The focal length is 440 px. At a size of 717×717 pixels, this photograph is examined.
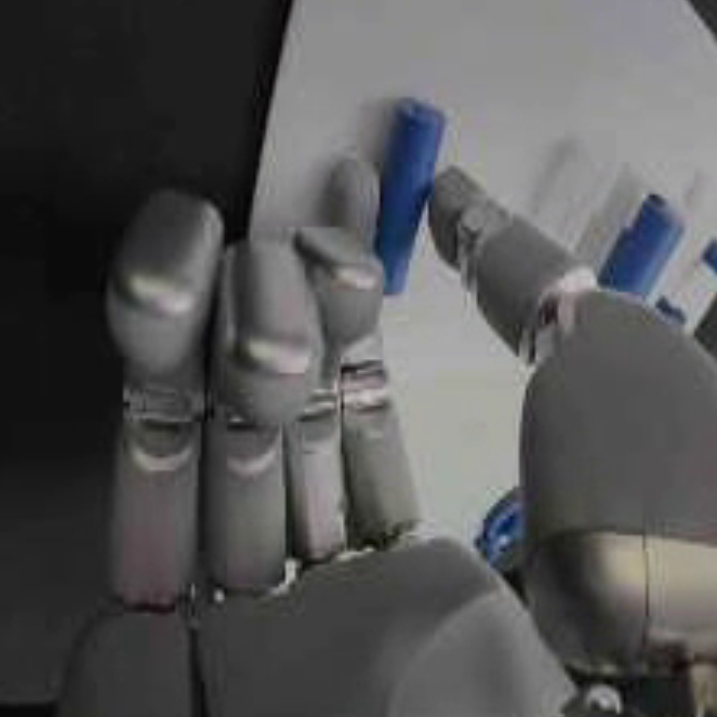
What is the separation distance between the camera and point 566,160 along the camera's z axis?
0.482ft

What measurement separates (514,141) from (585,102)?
3.3 cm

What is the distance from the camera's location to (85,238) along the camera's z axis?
11.4 centimetres

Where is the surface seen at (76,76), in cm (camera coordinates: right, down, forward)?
(-7.3, -5.3, 8.8)

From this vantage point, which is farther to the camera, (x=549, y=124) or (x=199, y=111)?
(x=549, y=124)

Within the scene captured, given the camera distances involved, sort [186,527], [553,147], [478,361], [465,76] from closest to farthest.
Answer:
[186,527], [465,76], [553,147], [478,361]

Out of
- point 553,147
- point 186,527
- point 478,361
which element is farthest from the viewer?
point 478,361

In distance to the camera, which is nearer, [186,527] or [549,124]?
[186,527]

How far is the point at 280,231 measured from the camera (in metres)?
0.128

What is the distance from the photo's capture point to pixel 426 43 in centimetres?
10.7

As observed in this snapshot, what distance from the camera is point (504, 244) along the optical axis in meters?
0.099

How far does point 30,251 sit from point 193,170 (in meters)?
0.055

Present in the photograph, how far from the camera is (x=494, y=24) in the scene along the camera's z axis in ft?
0.353

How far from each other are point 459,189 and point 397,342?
6.9 cm

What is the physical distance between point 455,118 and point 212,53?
73 millimetres

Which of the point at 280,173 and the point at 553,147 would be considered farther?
the point at 553,147

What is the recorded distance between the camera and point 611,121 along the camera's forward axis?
0.142m

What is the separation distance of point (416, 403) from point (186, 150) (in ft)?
0.445

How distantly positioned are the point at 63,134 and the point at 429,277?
0.126m

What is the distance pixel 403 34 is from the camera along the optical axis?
104 mm

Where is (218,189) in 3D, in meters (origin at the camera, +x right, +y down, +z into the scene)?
(-0.041, -0.038, 0.120)

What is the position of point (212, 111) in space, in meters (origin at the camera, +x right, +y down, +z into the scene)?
(-0.040, -0.051, 0.106)

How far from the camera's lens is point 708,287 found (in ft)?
0.879
